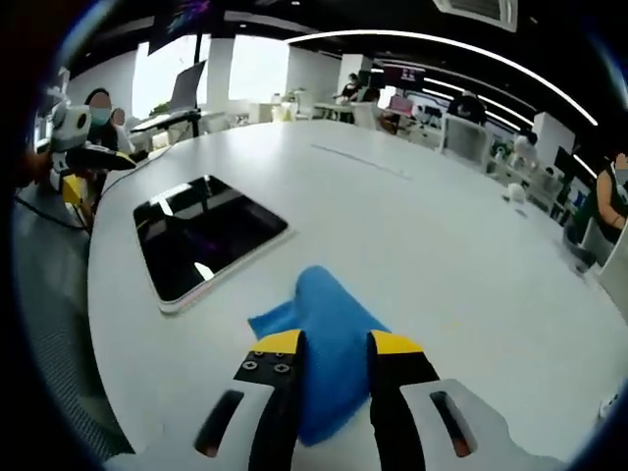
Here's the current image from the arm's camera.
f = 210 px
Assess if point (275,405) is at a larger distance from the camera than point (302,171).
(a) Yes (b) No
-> (b) No
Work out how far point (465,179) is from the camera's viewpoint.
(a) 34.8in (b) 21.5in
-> (b) 21.5in
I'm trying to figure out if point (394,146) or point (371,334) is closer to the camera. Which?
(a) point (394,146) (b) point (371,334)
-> (b) point (371,334)
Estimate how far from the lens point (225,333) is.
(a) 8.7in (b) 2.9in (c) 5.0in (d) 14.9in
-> (c) 5.0in
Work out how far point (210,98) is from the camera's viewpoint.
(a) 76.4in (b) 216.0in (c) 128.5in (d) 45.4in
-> (c) 128.5in
